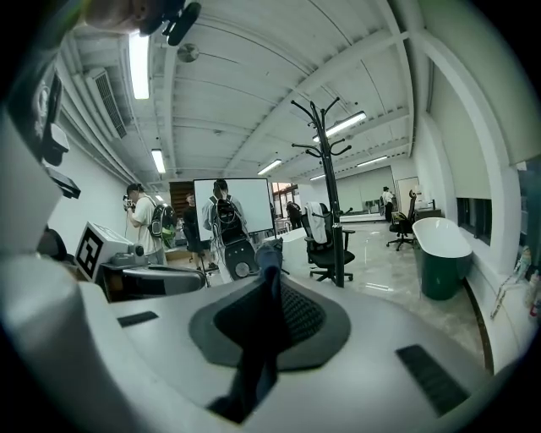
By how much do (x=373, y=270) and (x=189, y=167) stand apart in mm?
5333

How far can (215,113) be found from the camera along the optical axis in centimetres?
183.1

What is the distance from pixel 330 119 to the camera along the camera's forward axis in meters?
2.26

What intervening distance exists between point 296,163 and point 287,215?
1897 millimetres

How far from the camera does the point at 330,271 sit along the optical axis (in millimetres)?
1616

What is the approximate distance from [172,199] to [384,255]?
20.283 feet

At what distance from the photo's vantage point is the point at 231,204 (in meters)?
1.33

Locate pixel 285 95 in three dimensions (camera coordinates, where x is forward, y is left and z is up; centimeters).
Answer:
(164.7, -22.7, 195.8)

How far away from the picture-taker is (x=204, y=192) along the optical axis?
1.74m

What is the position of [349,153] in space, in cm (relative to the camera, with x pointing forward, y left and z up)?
(400.0, -285.7, 221.6)

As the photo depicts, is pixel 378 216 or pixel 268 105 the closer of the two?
pixel 268 105

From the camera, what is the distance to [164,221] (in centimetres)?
131.4

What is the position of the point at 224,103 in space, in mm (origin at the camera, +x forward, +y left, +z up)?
(1655, 779, 1829)

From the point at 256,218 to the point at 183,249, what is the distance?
3648 millimetres

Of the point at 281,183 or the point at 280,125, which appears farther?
the point at 281,183

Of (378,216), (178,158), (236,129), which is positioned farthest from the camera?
(378,216)

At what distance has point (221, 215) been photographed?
1.23 meters

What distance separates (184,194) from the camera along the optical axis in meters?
4.03

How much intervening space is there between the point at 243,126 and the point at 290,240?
2506mm

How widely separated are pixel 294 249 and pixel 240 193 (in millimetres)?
1365

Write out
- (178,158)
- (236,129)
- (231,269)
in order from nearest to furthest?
(231,269)
(236,129)
(178,158)

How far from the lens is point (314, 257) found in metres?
1.61

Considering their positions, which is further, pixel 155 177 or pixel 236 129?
pixel 155 177
